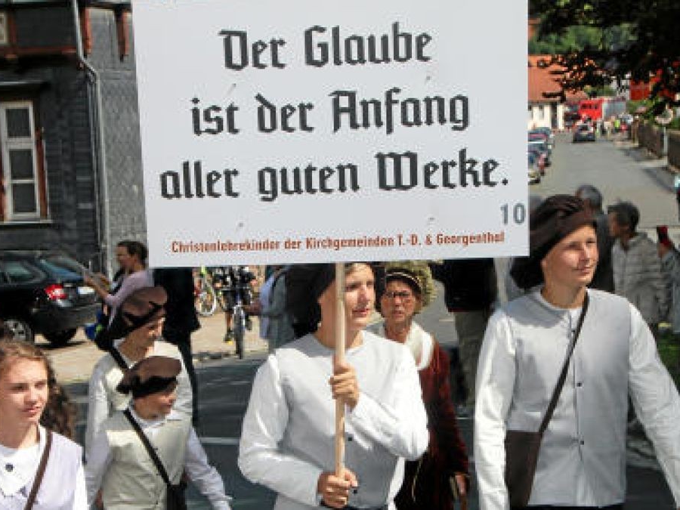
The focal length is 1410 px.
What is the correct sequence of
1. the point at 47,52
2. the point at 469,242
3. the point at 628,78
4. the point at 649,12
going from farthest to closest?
the point at 47,52 > the point at 628,78 > the point at 649,12 > the point at 469,242

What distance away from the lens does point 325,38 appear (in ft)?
14.4

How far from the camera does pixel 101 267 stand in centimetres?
2758

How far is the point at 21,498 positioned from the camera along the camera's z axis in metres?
4.52

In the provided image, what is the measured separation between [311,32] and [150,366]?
5.70 feet

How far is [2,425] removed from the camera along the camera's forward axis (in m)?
4.62

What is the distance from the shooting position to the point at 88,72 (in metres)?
26.9

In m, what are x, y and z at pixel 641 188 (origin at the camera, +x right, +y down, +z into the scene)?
(11.79, -2.60, 55.37)

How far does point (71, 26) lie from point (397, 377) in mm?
23489

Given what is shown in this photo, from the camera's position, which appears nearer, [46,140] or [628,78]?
[628,78]

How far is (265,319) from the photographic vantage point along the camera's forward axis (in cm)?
1274

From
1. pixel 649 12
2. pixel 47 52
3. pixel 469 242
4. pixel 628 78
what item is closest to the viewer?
pixel 469 242

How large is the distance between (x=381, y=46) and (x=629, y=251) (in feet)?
26.9

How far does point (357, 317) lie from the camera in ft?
14.8

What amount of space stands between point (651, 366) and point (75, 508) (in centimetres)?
196

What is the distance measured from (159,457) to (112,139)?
22.7 metres

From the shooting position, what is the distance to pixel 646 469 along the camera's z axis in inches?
382

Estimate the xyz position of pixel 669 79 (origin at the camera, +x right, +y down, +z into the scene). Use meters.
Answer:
(3.18, -1.70, 13.71)

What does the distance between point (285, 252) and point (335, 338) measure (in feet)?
1.06

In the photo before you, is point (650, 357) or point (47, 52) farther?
point (47, 52)

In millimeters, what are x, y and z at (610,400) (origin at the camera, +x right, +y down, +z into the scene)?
(885, 478, 4640)

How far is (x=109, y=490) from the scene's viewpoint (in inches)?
221

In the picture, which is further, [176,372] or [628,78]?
[628,78]
